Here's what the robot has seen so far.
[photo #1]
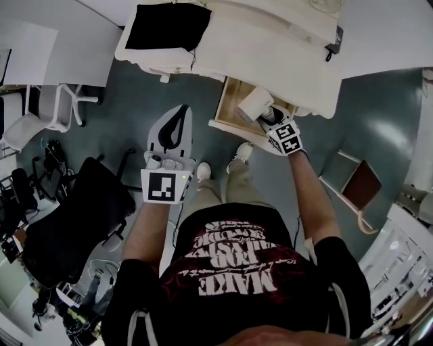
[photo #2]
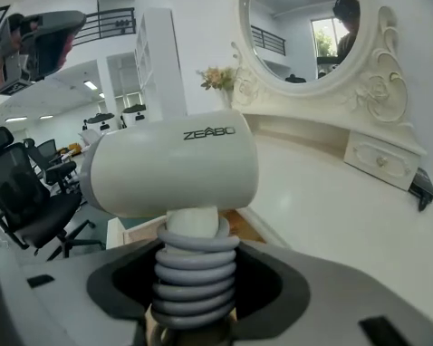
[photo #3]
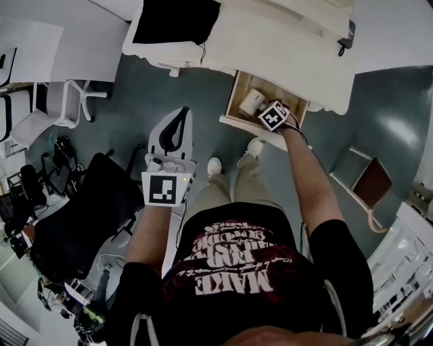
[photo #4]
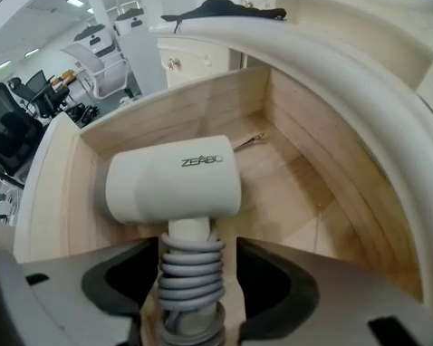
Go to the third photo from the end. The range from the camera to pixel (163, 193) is 7.0cm.
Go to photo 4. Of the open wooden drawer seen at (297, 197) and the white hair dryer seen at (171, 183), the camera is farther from the open wooden drawer.
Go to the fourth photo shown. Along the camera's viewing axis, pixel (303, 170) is 16.5cm out.
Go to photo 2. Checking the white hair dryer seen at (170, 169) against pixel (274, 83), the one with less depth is the white hair dryer seen at (170, 169).
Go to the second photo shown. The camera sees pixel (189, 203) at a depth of 7.5cm.
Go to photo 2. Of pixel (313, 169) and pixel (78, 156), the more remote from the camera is pixel (78, 156).
